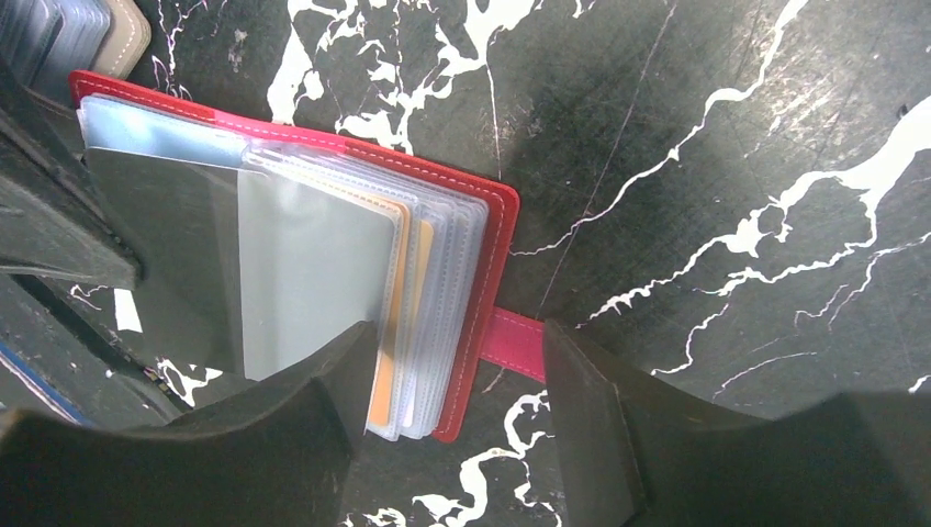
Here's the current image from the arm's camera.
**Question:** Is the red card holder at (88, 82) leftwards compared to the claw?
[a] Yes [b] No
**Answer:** [a]

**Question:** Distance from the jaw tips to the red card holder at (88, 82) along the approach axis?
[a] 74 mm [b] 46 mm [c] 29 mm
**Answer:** [a]

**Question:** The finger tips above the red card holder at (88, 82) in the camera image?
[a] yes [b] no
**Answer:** [b]

